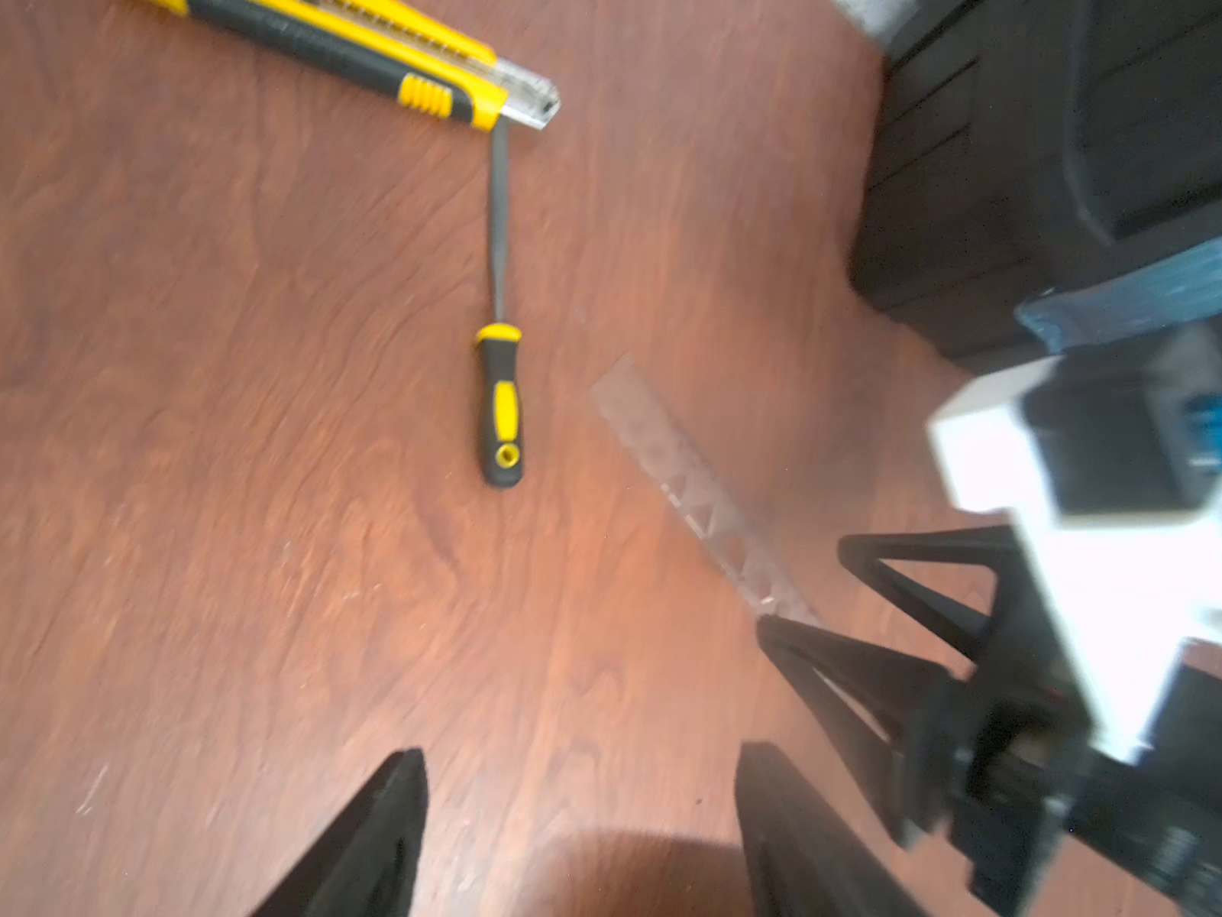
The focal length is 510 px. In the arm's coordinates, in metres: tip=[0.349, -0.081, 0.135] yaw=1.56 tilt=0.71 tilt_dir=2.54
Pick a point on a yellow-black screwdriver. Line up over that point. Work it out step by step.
Yellow-black screwdriver: pixel (499, 441)
Where the gripper would land: (457, 627)
Error right in the image ~ 0.010 m
Error up in the image ~ 0.069 m
Image right, in the arm's axes = (cos(yaw), sin(yaw)) = (cos(1.56), sin(1.56)) = (0.011, 1.000)
Image up, in the arm's axes = (-sin(yaw), cos(yaw)) = (-1.000, 0.011)
Move = error right * image right + error up * image up = 0.010 * (0.011, 1.000) + 0.069 * (-1.000, 0.011) = (-0.069, 0.011) m
Target = tip + move = (0.349, -0.081) + (-0.069, 0.011) = (0.280, -0.070) m
Distance to move = sqrt((-0.069)**2 + 0.011**2) = 0.070 m
Lined up to begin with (within 0.02 m)? 0.070 >= 0.02, so no
